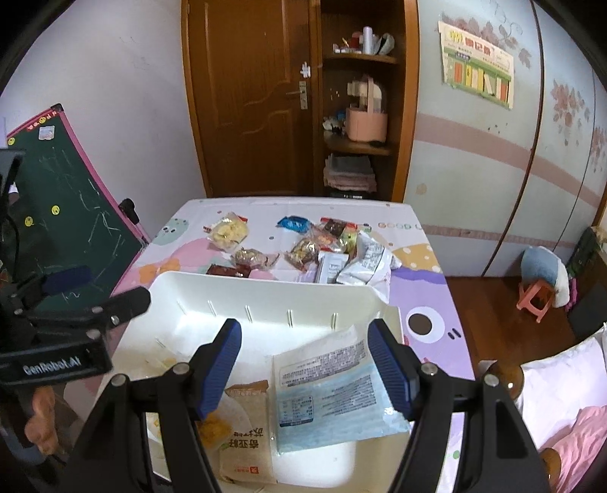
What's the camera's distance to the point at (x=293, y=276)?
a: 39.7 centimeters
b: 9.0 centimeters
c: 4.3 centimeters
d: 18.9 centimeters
a
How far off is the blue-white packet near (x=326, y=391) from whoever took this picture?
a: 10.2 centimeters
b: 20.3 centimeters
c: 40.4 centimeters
b
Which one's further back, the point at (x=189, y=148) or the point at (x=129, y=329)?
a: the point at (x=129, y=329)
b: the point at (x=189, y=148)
b
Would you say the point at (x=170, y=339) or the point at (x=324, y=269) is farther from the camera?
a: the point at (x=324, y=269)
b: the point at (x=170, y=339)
a
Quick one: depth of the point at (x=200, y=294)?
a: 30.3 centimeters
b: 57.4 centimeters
a
